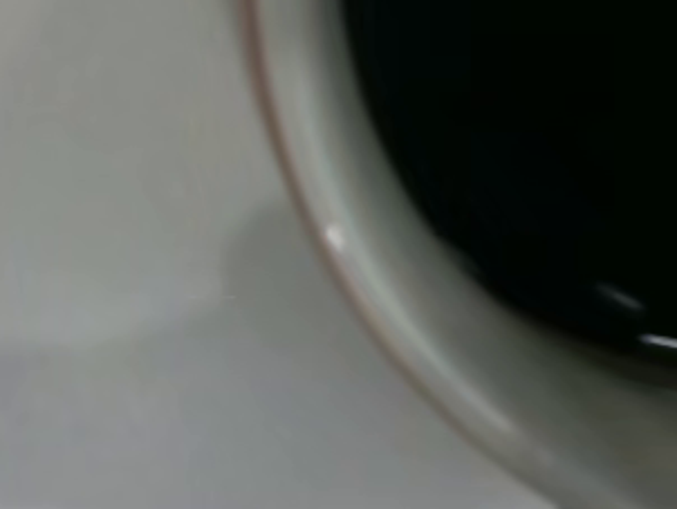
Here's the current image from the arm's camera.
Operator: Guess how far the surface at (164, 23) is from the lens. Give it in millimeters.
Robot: The depth is 187 mm.
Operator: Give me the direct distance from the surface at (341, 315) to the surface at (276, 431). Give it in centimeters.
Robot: My estimate is 2.1 cm.
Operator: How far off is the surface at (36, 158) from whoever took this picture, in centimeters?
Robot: It's about 19.4 cm away.
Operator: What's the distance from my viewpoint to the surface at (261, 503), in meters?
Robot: Depth: 0.208 m.
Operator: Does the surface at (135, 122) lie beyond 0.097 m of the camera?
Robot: yep
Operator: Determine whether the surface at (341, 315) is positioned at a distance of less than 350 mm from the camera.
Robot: yep
